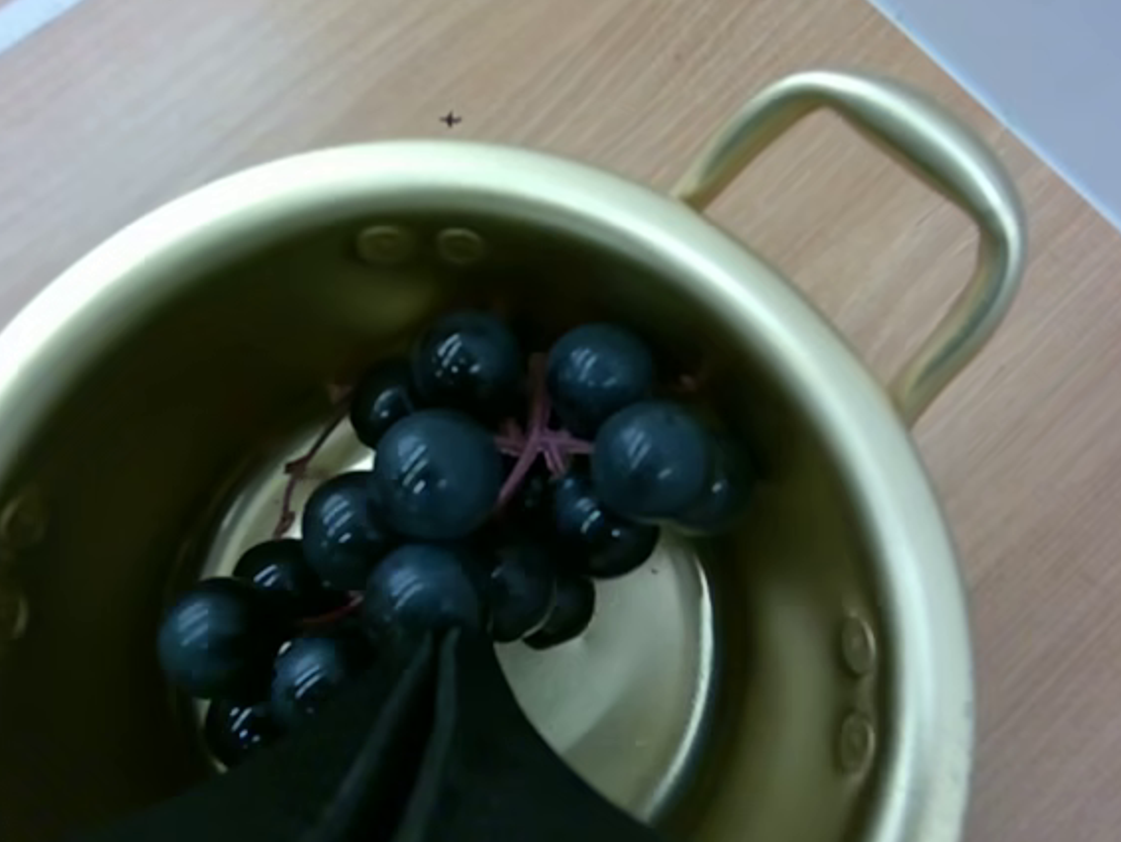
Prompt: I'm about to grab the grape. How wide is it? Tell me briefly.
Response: 2.1 centimetres or so.

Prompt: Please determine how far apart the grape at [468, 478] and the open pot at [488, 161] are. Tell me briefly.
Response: It's about 5.2 centimetres.

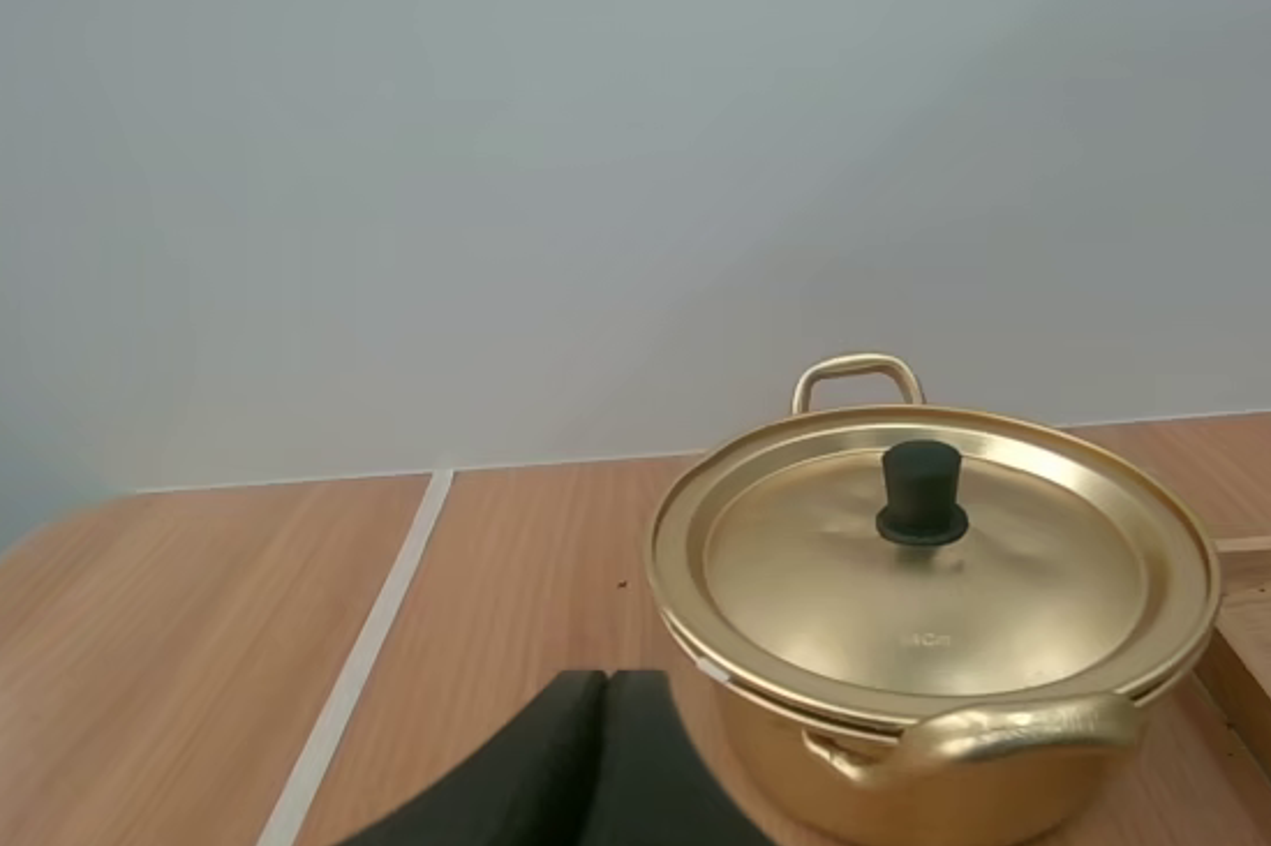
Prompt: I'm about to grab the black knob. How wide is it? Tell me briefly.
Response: 2.1 centimetres or so.

